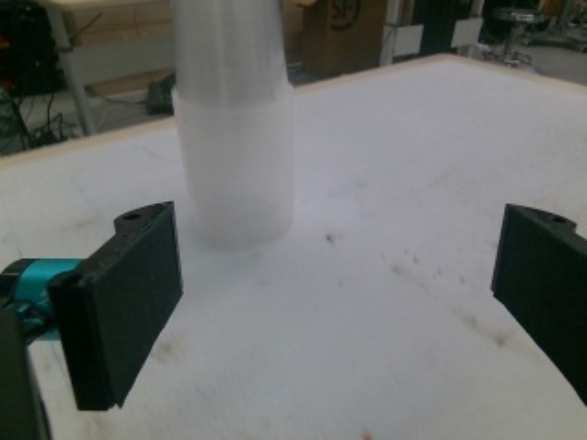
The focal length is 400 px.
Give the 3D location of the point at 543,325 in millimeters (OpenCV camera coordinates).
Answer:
(54, 23, 85)

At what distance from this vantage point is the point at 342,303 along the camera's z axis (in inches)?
8.95

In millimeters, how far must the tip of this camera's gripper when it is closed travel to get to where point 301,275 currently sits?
135

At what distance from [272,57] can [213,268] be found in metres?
0.129

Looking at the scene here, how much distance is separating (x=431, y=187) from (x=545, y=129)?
0.674 feet

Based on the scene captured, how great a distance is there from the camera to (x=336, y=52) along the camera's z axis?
2.572 metres

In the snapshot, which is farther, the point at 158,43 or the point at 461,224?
the point at 158,43

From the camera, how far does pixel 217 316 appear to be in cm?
22.0

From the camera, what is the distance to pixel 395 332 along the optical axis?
211 millimetres

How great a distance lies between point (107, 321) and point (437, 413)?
0.158 meters

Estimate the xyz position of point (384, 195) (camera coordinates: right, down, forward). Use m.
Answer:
(0.073, -0.020, 0.319)

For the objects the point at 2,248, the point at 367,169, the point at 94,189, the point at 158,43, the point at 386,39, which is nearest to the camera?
the point at 2,248

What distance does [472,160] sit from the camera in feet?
1.209

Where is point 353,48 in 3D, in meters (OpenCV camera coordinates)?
(0.393, -1.131, 2.611)

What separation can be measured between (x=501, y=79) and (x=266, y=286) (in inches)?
20.96

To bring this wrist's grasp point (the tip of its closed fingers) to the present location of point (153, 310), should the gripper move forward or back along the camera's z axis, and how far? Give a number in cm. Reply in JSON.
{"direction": "back", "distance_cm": 2.4}

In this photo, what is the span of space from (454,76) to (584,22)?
453.8cm

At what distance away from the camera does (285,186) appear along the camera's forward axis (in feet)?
0.864

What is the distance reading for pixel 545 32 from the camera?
3.582 m

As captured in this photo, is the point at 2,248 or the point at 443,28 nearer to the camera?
the point at 2,248

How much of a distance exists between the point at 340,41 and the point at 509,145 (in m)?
2.400

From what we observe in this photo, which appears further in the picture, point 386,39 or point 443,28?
point 386,39

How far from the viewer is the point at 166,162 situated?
0.363 metres

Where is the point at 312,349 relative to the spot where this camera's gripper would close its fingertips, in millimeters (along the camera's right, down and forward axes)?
(-2, 58, 89)

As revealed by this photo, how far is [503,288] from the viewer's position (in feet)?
0.330

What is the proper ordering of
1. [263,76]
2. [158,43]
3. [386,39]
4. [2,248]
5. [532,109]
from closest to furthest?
1. [263,76]
2. [2,248]
3. [532,109]
4. [158,43]
5. [386,39]

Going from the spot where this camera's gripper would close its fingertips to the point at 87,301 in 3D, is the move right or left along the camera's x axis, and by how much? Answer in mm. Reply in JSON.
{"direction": "left", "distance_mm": 46}
